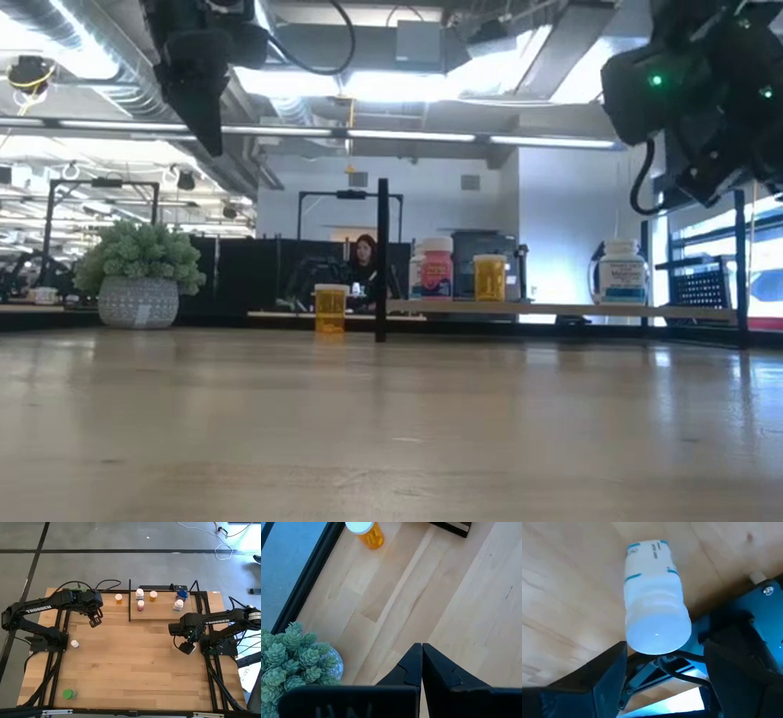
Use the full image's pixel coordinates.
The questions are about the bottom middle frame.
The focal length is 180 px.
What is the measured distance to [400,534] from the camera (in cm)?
31.3

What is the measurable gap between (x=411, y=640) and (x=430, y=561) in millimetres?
137

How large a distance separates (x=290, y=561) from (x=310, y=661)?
120.7 cm

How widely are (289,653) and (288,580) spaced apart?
3.784 ft

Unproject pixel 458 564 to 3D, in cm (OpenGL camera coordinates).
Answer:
(11.2, 9.3, -28.7)

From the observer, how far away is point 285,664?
22.0cm

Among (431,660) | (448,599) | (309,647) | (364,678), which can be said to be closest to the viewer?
(431,660)

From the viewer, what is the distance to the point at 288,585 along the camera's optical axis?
1201 millimetres

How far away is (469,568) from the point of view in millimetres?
282

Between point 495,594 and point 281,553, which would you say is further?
point 281,553

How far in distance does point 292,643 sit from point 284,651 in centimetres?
1.7

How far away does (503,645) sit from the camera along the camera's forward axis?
0.264m

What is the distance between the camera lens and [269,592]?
48.78 inches

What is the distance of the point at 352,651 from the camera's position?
0.327m

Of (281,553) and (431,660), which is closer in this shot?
(431,660)

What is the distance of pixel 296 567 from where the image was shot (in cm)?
119.9

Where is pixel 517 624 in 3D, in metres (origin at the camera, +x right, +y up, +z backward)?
(0.199, -0.007, -0.260)
